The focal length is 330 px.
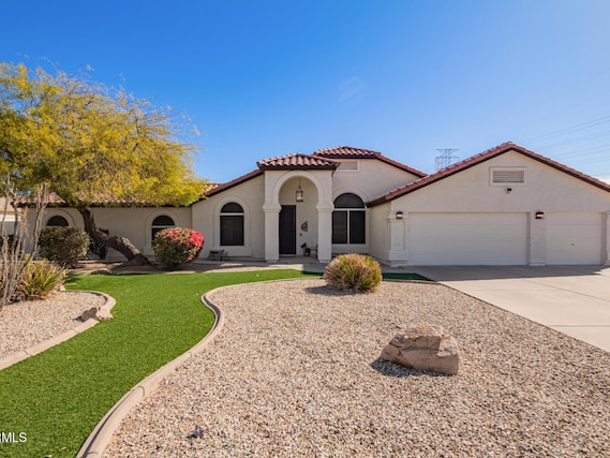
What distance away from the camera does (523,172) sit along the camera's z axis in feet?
48.3

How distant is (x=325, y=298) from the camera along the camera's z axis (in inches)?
325

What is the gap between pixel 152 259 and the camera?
16.6 meters

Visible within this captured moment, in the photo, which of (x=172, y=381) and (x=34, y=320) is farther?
(x=34, y=320)

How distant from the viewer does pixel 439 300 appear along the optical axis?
8.25 metres

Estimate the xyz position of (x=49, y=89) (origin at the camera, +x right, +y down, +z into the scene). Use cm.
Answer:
(-855, -466, 1067)

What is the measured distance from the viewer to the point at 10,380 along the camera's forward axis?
12.4 feet

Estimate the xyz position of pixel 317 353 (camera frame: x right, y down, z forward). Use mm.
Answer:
(185, 1833, 4829)

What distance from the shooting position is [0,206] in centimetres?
2641

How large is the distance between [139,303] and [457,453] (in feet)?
23.4

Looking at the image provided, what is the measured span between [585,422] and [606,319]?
4.75 m

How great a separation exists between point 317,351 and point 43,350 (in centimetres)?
407

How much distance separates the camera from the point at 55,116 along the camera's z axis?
34.5ft

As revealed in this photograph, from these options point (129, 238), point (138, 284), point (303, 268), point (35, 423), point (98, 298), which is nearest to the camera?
point (35, 423)

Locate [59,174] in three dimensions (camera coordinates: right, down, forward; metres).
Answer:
(-7.99, -1.77, 10.36)

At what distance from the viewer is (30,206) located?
15.4 m

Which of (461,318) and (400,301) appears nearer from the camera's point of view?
(461,318)

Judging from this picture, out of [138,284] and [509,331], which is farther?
[138,284]

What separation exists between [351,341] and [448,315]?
8.98ft

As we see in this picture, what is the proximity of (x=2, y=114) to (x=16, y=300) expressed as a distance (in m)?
7.21

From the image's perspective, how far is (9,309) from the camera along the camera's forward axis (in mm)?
6655

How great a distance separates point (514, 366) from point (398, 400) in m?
2.02

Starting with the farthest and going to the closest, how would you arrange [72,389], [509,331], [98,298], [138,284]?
1. [138,284]
2. [98,298]
3. [509,331]
4. [72,389]
